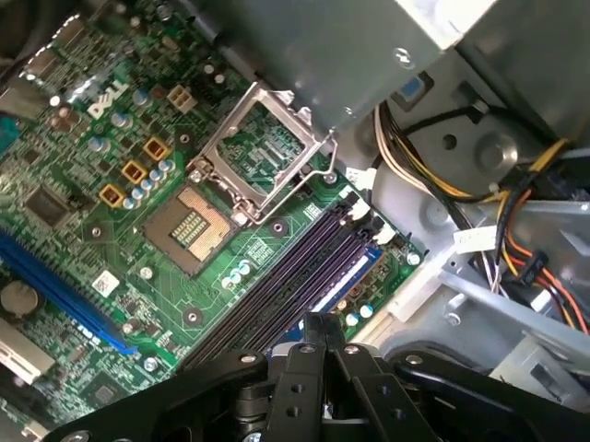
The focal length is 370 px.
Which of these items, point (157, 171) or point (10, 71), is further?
point (157, 171)

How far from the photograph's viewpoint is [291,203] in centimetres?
21.8

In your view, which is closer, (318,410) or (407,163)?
(318,410)

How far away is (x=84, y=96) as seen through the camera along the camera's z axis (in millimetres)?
204

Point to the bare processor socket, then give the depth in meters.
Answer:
(193, 226), 0.215 meters

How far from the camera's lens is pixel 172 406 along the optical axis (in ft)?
0.281

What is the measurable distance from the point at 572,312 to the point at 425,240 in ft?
0.309

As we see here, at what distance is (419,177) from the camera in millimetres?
219

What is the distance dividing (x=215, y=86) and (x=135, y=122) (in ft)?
0.165

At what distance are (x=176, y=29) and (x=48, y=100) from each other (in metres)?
0.082

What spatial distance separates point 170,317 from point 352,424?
0.163m

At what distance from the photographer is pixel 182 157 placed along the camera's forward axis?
211 millimetres

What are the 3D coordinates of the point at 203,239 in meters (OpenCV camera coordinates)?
(-0.054, 0.009, 0.214)

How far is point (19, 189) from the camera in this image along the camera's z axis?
206 millimetres

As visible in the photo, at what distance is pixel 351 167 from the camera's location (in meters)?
0.228

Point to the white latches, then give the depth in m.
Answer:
(359, 214), 0.203 m

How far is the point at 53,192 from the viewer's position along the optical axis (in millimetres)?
207

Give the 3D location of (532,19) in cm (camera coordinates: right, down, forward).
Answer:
(11.2, -9.7, 17.0)

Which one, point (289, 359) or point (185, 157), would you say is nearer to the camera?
point (289, 359)
